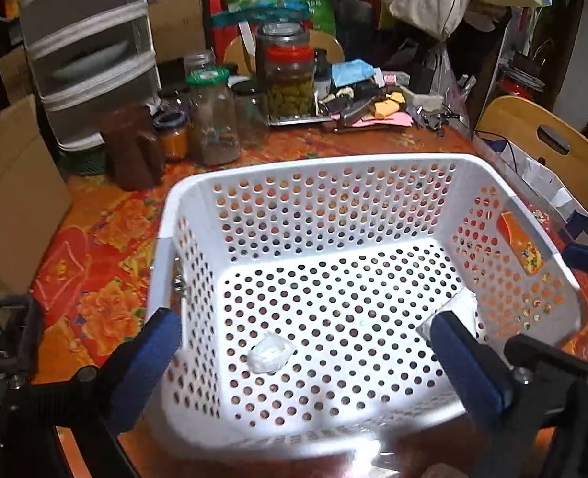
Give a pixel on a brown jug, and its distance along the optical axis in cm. x=132, y=152, 37.0 cm
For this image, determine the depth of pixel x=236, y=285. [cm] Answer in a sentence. The camera depth at pixel x=236, y=285 is 30.0 cm.
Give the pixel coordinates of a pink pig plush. This image doesn't seem to have a pink pig plush in it.
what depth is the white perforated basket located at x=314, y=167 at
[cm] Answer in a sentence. The white perforated basket located at x=314, y=167 appears at a camera distance of 25.0 cm.
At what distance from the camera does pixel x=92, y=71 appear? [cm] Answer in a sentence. The distance between the camera and pixel x=92, y=71 comes out to 34.7 cm.
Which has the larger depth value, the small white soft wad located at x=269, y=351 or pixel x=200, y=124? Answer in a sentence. Depth comparison of the small white soft wad located at x=269, y=351 and pixel x=200, y=124: the farther is pixel x=200, y=124.
